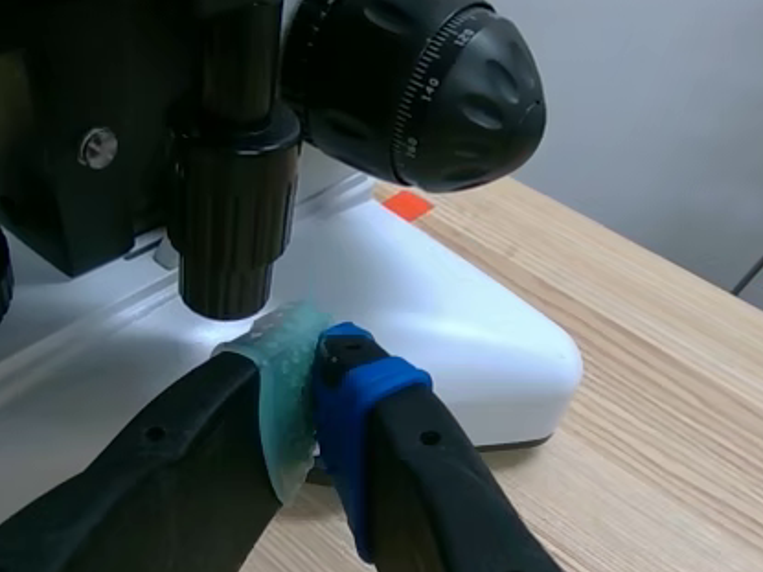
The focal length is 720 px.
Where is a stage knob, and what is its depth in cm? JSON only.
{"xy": [228, 214], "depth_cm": 14.7}
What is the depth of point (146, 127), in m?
0.17
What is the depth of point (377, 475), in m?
0.10
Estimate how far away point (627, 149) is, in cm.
118.4
